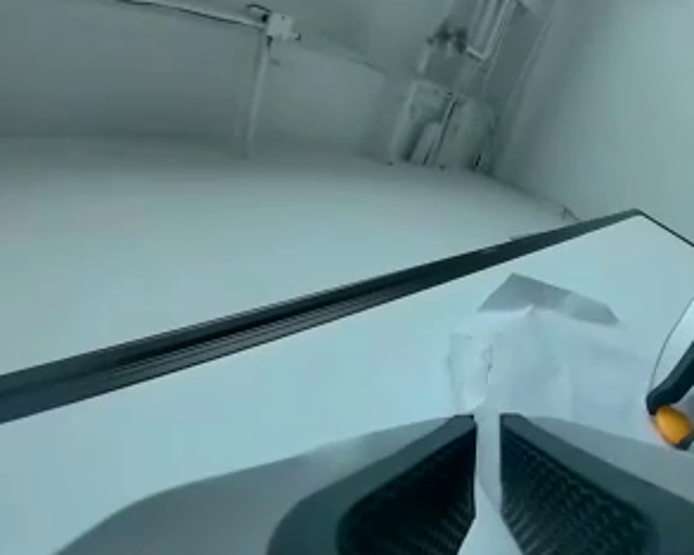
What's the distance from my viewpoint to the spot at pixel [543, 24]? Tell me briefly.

The spot at pixel [543, 24] sits about 1.81 metres away.

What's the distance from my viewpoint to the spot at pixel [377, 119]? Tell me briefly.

The spot at pixel [377, 119] sits about 1.75 metres away.

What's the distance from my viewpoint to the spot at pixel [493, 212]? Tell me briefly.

The spot at pixel [493, 212] sits about 1.60 metres away.

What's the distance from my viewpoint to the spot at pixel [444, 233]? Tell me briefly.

The spot at pixel [444, 233] sits about 1.25 metres away.

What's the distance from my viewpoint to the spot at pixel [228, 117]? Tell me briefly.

The spot at pixel [228, 117] sits about 1.37 metres away.

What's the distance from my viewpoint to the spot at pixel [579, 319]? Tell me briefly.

The spot at pixel [579, 319] sits about 0.21 metres away.

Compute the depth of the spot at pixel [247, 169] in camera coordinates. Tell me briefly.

1.28 metres.

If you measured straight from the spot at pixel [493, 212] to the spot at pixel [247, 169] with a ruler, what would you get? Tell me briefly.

~1.10 metres

